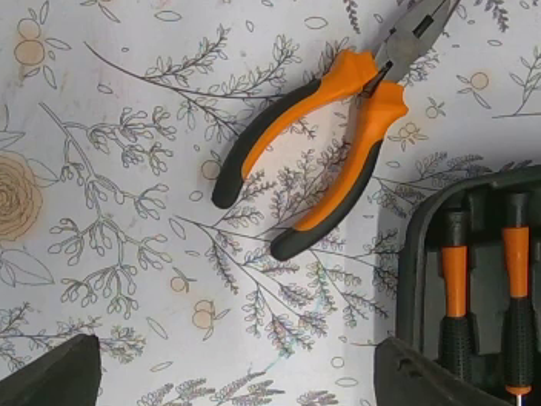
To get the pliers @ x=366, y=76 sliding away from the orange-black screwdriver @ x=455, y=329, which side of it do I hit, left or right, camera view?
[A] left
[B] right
[B] right
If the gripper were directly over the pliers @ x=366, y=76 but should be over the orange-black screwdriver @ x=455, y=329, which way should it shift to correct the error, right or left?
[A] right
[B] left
[A] right
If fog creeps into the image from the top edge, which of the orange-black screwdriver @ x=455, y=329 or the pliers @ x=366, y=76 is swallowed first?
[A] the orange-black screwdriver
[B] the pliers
[B] the pliers
